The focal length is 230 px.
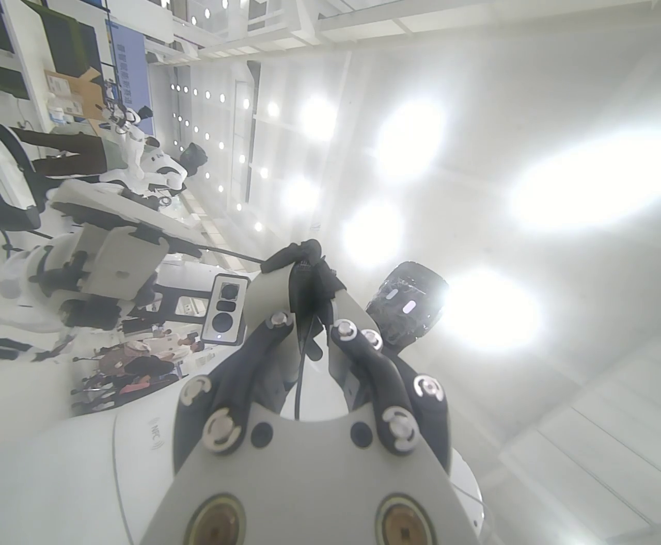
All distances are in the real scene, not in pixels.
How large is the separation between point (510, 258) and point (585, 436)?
228.5 centimetres

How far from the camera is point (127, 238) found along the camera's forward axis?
109 mm

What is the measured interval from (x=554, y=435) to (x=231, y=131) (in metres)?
8.074

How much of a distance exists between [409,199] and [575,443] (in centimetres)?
382.0

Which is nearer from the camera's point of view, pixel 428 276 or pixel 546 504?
pixel 428 276

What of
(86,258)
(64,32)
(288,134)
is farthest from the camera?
(288,134)

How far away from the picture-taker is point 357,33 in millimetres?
3771

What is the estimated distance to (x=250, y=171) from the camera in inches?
216.87

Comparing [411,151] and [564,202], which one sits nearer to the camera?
[564,202]

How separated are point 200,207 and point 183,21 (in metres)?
3.879

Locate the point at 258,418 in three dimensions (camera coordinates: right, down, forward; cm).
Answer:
(-1.7, 4.2, 6.5)

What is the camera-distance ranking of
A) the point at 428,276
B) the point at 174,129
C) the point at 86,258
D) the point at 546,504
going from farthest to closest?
the point at 174,129
the point at 546,504
the point at 428,276
the point at 86,258

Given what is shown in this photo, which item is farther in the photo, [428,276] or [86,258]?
[428,276]

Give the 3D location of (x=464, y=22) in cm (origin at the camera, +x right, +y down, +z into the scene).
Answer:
(192.9, -326.7, 302.7)

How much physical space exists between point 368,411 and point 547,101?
424.1 cm

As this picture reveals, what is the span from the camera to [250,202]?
569.0cm

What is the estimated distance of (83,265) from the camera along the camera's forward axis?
11.7cm

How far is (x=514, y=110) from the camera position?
2874 mm

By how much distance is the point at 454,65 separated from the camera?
3.164m

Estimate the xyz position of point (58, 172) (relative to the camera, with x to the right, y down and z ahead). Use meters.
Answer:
(-1.994, -0.756, 1.765)

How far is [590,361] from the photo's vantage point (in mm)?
2834

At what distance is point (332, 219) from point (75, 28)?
361.8 centimetres

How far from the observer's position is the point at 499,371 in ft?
11.391
